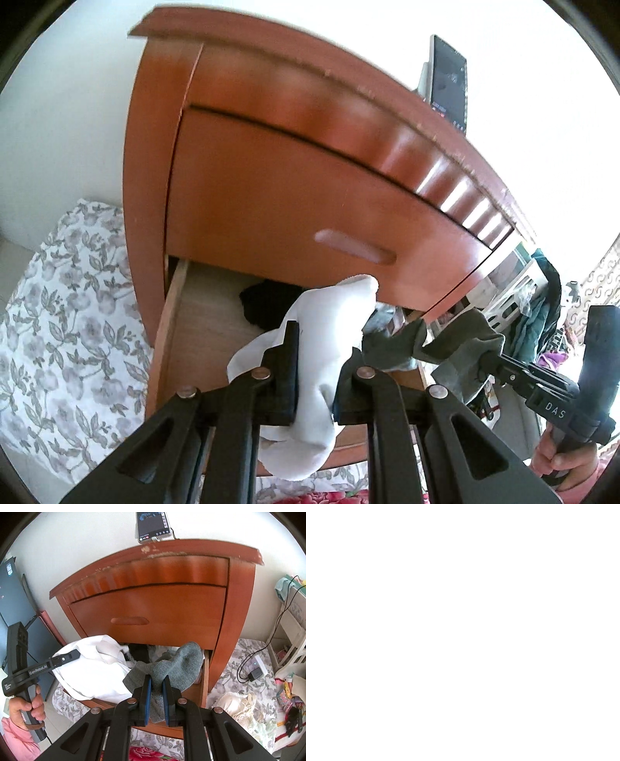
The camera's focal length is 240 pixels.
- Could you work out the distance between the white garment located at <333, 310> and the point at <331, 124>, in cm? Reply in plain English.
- They're about 12.4 cm apart.
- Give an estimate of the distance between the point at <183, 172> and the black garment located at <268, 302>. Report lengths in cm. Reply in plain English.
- 19.7 cm
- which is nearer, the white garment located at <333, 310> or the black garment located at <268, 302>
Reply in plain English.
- The white garment is closest.
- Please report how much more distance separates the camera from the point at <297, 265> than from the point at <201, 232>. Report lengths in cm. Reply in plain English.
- By about 4.4 cm.
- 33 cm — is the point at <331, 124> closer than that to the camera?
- Yes
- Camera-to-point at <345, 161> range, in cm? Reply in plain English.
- The camera is 16.7 cm from the point at <345, 161>.
